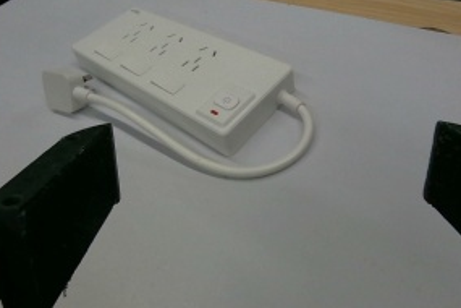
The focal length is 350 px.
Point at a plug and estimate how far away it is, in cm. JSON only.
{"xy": [63, 78], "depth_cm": 29.6}
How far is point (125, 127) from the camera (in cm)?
29.5
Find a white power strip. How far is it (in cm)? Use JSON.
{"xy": [204, 81], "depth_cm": 28.2}
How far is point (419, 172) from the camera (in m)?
0.226
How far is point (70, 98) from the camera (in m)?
0.301
